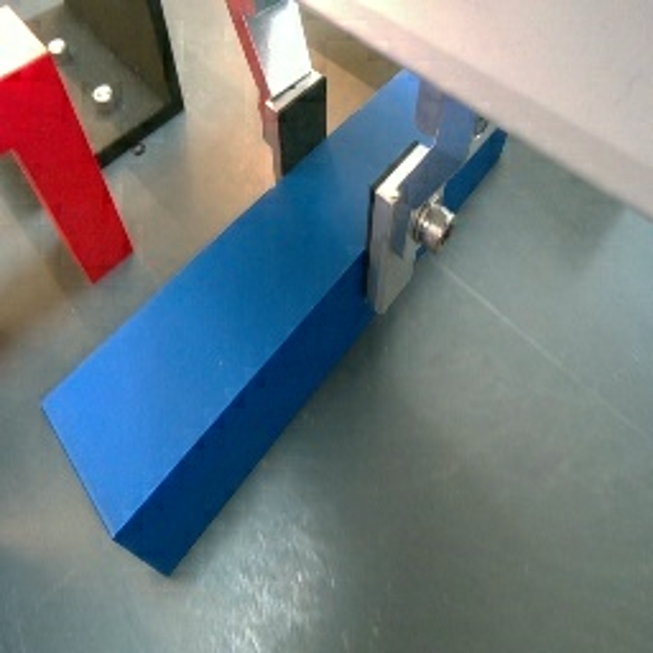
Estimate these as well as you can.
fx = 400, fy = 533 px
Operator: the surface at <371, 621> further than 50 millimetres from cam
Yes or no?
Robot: yes
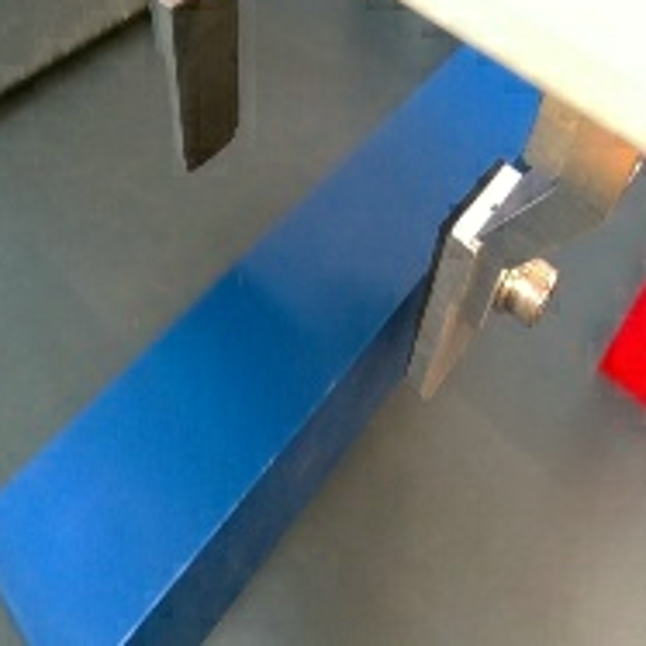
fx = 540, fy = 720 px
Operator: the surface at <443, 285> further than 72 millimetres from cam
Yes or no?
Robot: yes
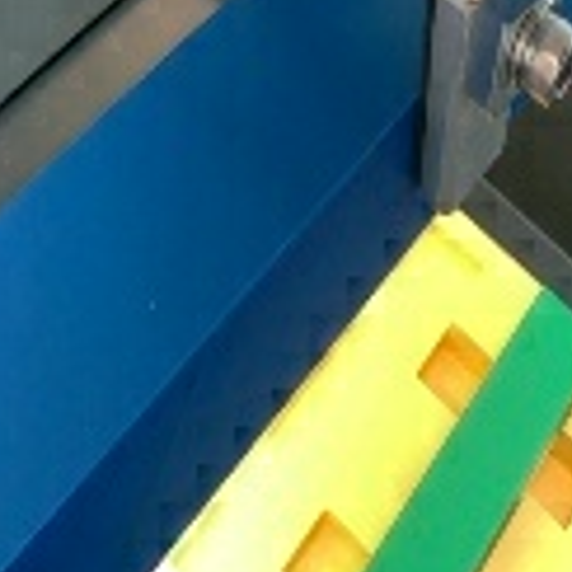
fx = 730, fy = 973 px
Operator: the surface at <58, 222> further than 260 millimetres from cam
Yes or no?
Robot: no
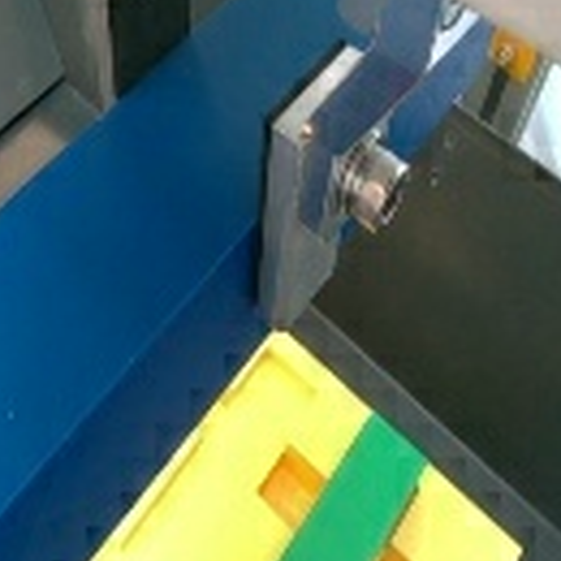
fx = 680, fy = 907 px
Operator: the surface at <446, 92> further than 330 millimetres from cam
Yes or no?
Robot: no
